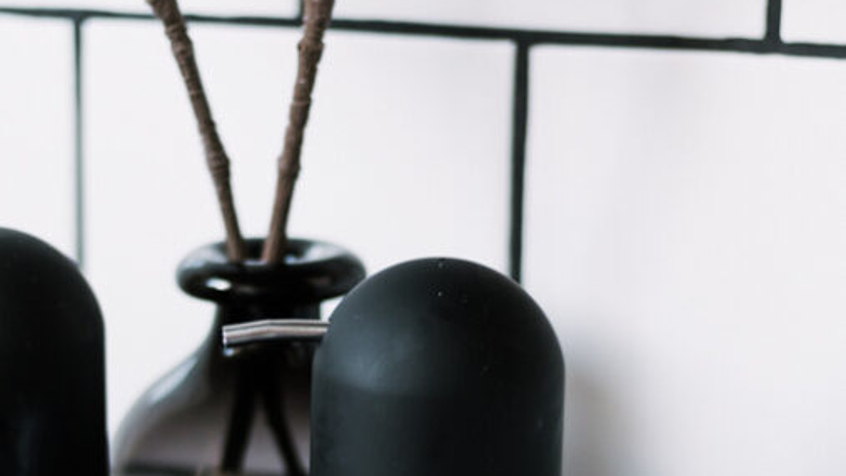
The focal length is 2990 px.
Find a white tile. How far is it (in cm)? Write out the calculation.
Pixel: (352, 176)
Edges: (85, 211), (509, 112)
Size in pixels = √((509 − 85)² + (211 − 112)²) = 435 px
Actual size ≈ 14.2 cm
Depth = focal length × actual size / size in pixels = 2990 × 14.2 / 435 = 97.6 cm
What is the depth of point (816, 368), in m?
0.921
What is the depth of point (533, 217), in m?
0.949
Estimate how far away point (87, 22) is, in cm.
99.3
